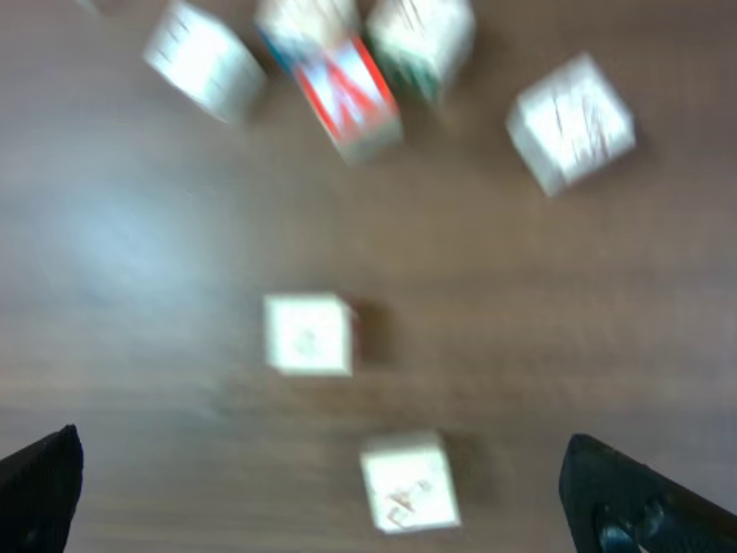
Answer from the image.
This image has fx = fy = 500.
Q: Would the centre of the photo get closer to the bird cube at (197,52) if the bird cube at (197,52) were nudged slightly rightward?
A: yes
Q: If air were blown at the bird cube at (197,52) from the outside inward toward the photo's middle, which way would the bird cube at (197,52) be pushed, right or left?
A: right
